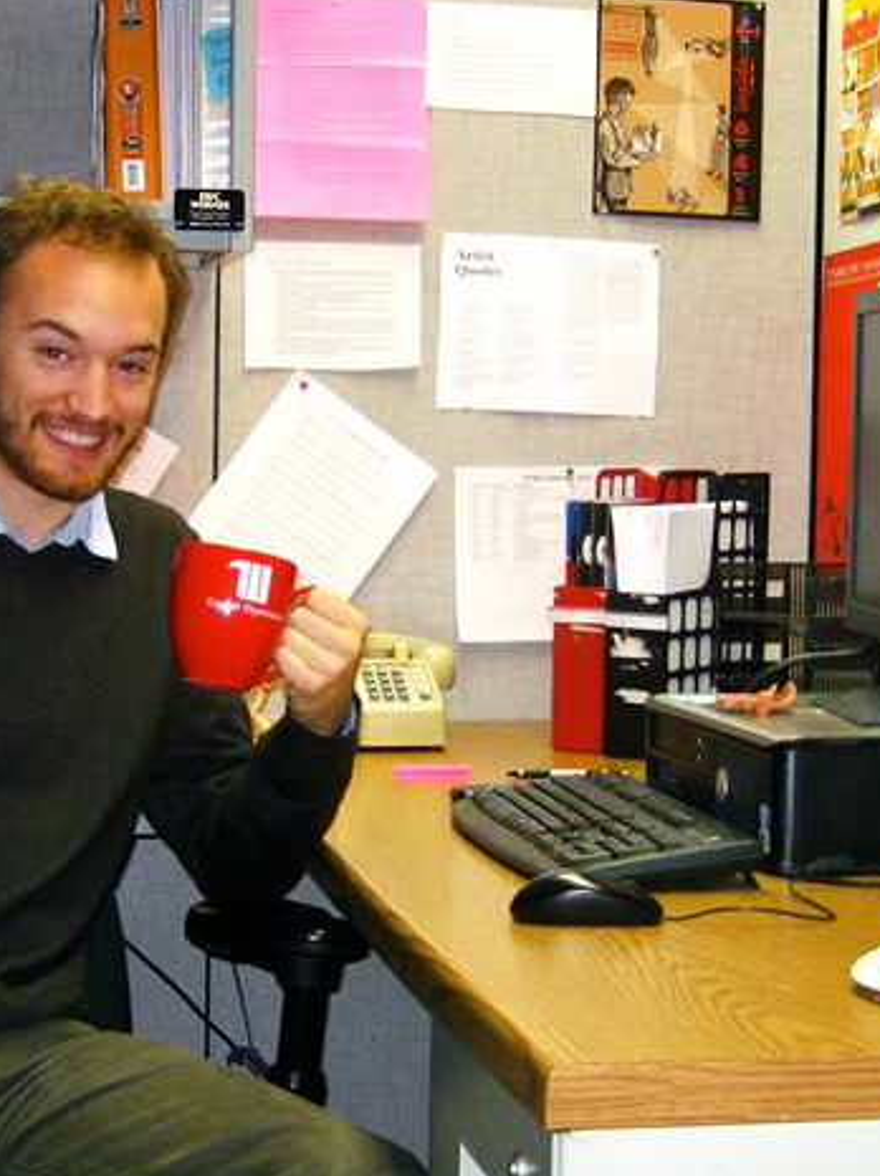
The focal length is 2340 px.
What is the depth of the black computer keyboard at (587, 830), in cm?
179.8
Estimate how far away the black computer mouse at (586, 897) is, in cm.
156.5
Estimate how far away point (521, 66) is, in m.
2.701
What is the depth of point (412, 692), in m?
2.523
